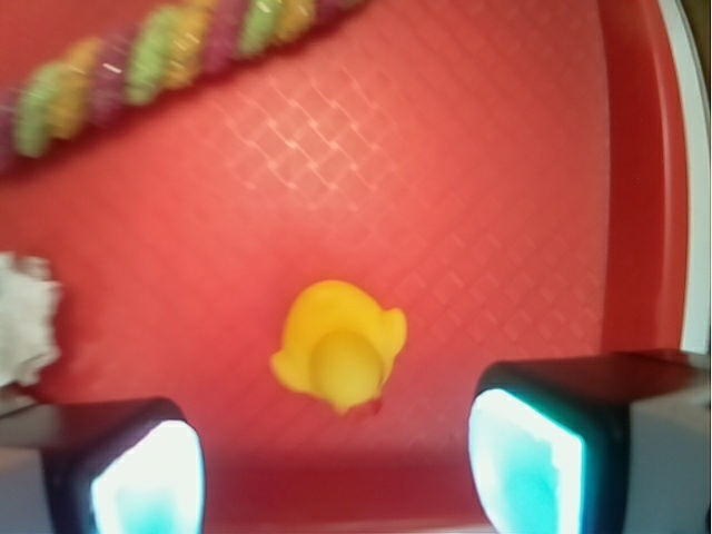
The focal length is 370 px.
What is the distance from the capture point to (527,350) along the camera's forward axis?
11.9 cm

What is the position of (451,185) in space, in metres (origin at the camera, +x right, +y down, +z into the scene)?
(0.034, -0.026, 0.111)

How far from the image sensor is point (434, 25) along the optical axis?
10.5 centimetres

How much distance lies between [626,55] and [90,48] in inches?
6.19

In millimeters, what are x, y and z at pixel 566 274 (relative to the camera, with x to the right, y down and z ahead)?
(75, 1, 117)

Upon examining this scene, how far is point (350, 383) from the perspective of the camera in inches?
3.33

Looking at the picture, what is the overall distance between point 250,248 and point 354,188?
35 millimetres

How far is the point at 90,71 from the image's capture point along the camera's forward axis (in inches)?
3.36

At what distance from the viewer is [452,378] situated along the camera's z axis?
0.117m

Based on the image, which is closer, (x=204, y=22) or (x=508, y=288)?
(x=204, y=22)

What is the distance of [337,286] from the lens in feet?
0.326

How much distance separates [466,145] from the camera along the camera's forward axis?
11.0 cm

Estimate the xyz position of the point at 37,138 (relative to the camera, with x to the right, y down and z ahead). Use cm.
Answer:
(-7.8, -3.5, 8.9)

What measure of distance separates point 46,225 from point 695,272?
0.727 ft

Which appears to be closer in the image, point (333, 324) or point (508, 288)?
point (333, 324)

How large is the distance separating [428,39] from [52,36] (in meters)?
0.110

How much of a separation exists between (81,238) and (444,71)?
117mm

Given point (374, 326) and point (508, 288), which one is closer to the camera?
point (374, 326)

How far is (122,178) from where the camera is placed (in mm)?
102

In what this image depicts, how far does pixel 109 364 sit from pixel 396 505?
9.6cm

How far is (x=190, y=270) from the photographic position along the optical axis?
0.349 ft
